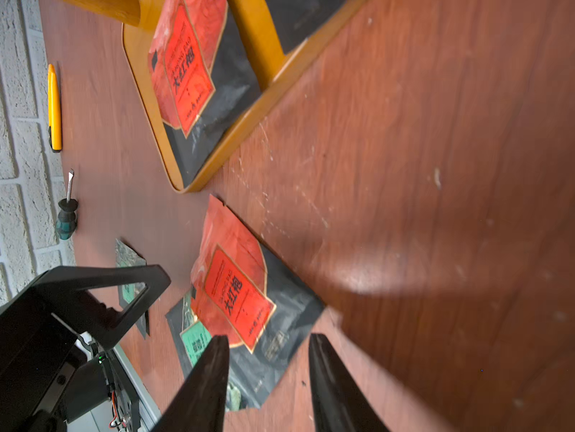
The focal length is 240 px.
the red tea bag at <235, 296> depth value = 0.143 m
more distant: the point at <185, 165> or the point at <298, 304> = the point at <185, 165>
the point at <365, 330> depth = 0.098 m
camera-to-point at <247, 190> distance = 0.126 m
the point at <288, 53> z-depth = 0.081 m
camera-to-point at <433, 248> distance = 0.080 m
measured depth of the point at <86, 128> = 0.302 m
